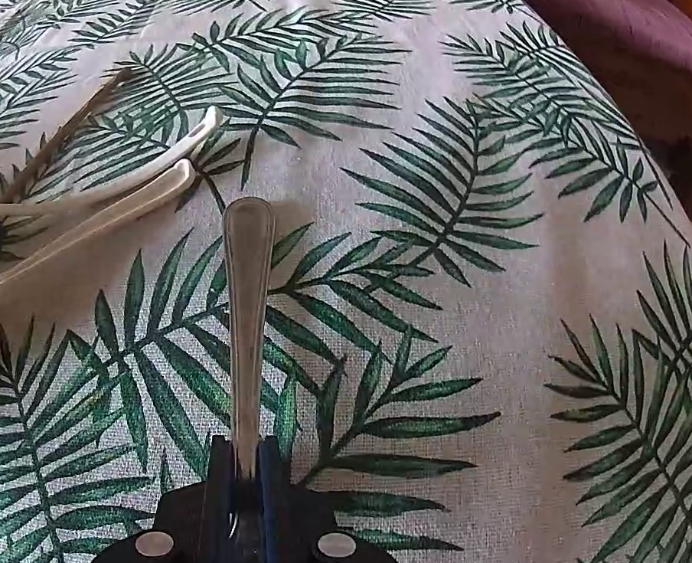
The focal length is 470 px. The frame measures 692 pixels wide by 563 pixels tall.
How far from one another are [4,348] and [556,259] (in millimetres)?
212

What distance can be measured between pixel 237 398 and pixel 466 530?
0.07m

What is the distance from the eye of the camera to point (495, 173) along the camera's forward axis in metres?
0.20

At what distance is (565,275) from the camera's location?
0.17 m

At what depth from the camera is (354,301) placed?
15.5 centimetres

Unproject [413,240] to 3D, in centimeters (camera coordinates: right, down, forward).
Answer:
(2.5, -1.5, 17.1)

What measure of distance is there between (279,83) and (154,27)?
0.14 metres

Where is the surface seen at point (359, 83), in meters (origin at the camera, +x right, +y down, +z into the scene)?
(0.011, -0.104, 0.234)

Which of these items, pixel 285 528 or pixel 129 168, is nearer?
pixel 285 528

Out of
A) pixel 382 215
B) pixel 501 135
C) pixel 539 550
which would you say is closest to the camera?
pixel 539 550

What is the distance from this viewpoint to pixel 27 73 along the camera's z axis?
271 millimetres

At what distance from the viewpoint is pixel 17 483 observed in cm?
11.3

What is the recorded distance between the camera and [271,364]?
142mm

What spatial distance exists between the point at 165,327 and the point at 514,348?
0.12 m

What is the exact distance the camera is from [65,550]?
10.3cm

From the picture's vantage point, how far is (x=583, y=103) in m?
0.24

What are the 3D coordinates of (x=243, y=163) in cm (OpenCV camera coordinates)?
(-4.2, -5.1, 19.5)

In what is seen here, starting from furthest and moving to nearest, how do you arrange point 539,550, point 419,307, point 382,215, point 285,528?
point 382,215 > point 419,307 > point 539,550 > point 285,528

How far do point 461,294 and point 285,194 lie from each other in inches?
3.07

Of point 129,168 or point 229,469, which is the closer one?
point 229,469

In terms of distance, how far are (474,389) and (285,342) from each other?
6.1 centimetres

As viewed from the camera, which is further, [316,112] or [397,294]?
[316,112]

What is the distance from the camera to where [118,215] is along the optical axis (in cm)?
17.6
